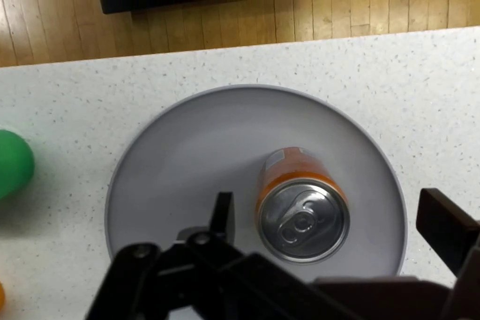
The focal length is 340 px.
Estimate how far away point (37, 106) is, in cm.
30.1
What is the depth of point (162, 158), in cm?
30.0
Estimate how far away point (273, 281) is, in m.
0.09
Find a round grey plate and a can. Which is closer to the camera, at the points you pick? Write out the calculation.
Round grey plate: at (199, 151), depth ≈ 29.9 cm
Can: at (303, 218), depth ≈ 19.8 cm
Comparison: 19.8 < 29.9
Answer: can
